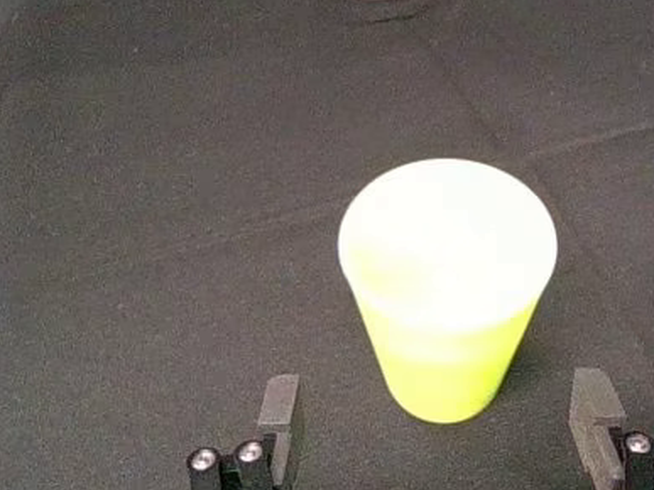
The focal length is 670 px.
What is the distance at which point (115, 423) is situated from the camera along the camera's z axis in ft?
0.855

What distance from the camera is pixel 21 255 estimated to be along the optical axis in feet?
1.039

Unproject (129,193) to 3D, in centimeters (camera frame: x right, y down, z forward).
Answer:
(-9.5, -2.6, 33.4)

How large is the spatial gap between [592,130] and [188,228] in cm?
20.6

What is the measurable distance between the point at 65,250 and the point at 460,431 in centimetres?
19.4

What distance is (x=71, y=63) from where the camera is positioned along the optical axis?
40.8 centimetres

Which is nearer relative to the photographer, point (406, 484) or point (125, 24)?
point (406, 484)

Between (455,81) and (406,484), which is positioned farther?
(455,81)

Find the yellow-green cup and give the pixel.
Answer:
[446,283]

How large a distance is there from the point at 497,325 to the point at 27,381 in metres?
0.193

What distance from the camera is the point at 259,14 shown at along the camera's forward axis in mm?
423

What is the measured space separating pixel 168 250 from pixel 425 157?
13.0cm

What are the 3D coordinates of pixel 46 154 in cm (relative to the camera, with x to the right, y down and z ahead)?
(-14.5, -4.8, 35.8)

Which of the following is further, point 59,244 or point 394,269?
point 59,244

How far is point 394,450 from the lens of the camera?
0.791ft

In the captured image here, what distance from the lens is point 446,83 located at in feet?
1.187

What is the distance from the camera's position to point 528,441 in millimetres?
236

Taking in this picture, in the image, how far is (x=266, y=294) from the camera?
28.8cm
